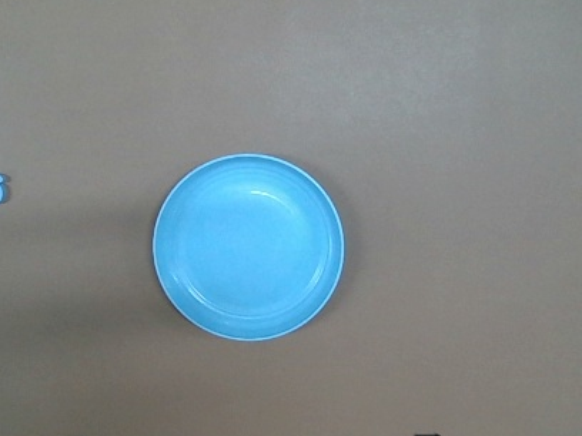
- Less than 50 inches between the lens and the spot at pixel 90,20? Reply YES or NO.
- YES
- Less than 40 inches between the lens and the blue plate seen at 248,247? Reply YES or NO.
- YES
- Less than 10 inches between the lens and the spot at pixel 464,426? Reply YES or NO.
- NO
